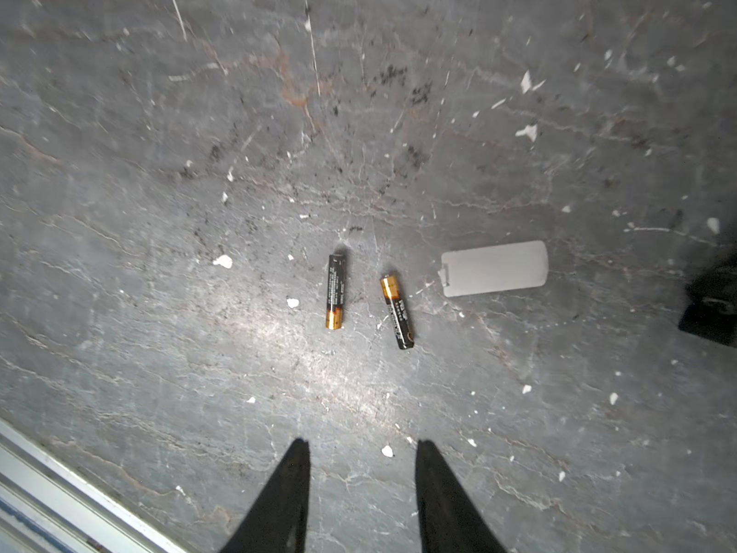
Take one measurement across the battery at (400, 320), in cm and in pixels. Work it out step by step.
Actual size ≈ 4.4 cm
Edge pixels: (387, 274), (408, 348)
Size in pixels = √((408 - 387)² + (348 - 274)²) = 77 px
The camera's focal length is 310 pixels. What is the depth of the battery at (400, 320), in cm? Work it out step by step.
Distance from the camera = focal length × actual size / size in pixels = 310 × 4.4 / 77 = 17.7 cm
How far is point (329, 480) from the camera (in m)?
0.21
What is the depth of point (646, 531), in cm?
19.6
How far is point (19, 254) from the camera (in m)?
0.22
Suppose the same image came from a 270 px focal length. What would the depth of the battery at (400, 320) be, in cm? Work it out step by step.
Distance from the camera = focal length × actual size / size in pixels = 270 × 4.4 / 77 = 15.4 cm
